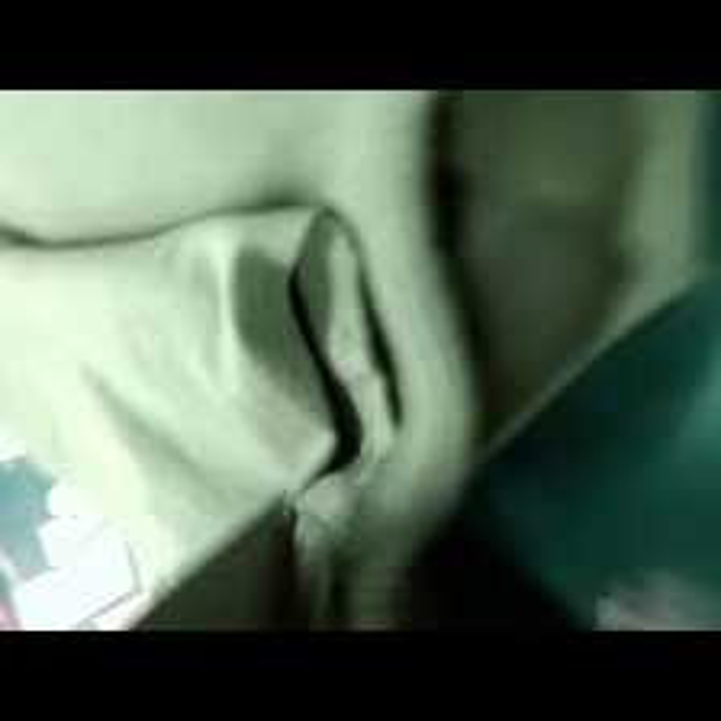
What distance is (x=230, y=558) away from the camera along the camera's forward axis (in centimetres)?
12.8

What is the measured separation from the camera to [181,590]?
0.116m

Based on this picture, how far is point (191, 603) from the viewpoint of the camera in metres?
0.112
